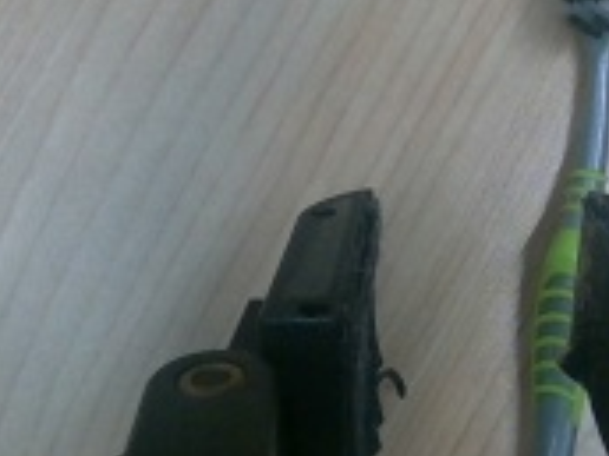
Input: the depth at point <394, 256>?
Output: Depth: 16.0 centimeters.
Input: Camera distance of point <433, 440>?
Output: Looks like 16.0 centimeters.
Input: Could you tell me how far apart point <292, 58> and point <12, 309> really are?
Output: That's roughly 8.0 centimeters.
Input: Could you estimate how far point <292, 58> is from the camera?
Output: Looks like 16.3 centimeters.
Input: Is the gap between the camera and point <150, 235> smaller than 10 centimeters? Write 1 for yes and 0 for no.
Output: 0
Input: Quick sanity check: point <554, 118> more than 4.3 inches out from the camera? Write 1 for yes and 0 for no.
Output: 1
